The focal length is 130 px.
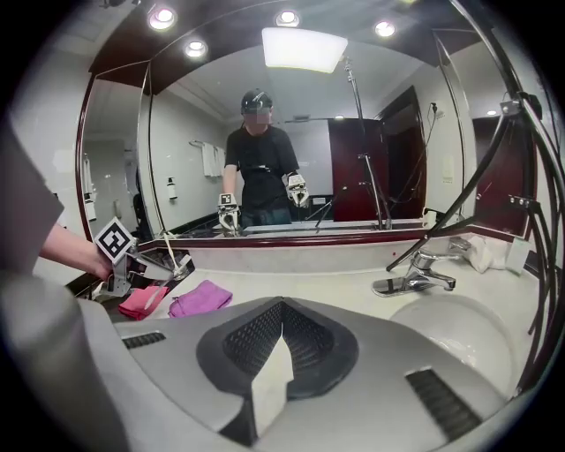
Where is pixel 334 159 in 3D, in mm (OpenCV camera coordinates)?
(613, -848, 1467)

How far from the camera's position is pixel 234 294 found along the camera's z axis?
1.164 ft

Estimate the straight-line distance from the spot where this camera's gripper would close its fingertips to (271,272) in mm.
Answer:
345

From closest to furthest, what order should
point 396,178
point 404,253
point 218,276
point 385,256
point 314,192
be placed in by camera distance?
point 404,253
point 385,256
point 218,276
point 396,178
point 314,192

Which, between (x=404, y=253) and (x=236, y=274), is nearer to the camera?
(x=404, y=253)

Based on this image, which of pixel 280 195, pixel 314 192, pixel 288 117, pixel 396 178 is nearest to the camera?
pixel 280 195

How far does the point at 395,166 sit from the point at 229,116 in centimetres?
231.3

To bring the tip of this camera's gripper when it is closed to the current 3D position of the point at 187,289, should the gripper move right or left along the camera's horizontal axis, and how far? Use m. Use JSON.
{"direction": "left", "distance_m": 0.321}

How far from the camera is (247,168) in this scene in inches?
36.45

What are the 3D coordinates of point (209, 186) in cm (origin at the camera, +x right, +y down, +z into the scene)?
(-82.7, -46.5, 133.2)

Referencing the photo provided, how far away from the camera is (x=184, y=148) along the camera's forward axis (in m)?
0.938

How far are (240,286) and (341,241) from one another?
336mm

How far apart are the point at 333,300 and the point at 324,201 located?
235.9 cm

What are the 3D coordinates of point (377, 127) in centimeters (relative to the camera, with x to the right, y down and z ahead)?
(118.5, -128.4, 124.0)

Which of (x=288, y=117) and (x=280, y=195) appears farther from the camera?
(x=288, y=117)

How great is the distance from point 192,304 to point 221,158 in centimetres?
162.6

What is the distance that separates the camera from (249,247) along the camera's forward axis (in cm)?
41.3

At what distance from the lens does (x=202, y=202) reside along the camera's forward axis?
4.029 feet

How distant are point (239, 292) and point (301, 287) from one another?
18.3 cm

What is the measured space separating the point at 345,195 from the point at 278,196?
0.984 m

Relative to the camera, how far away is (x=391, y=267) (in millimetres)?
351

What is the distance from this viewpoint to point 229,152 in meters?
0.891

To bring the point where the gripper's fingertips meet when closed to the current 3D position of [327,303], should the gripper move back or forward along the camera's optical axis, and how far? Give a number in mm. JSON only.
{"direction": "forward", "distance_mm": 191}

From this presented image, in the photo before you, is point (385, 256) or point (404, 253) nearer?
point (404, 253)

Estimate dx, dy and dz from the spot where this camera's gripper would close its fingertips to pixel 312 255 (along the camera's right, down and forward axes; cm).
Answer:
(9.5, 3.0, 29.0)

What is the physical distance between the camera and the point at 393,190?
1438 mm

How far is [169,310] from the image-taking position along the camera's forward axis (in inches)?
10.58
